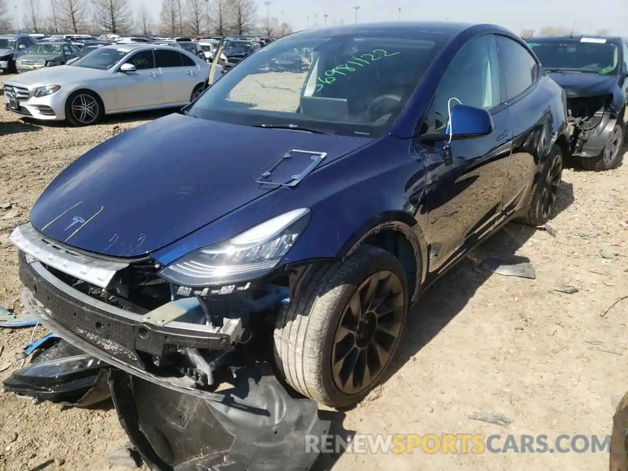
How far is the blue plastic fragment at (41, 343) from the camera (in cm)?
281.6
